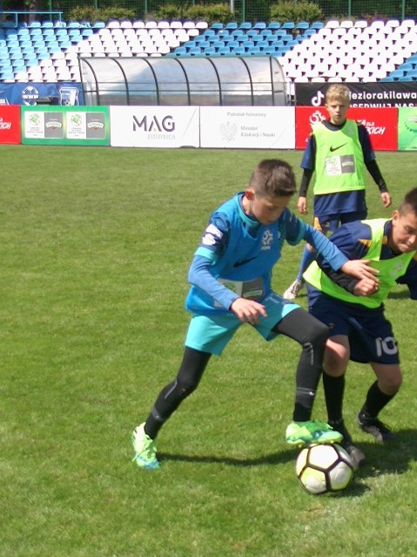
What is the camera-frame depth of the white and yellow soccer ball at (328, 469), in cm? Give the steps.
Edge pixels: (295, 469), (354, 469)
Actual size across the line of sight ≈ 30.4 cm
Size in pixels = 354 − 295 = 59 px
Focal length ≈ 950 px
Distance from the camera = focal length × actual size / size in pixels = 950 × 30.4 / 59 = 489.5 cm
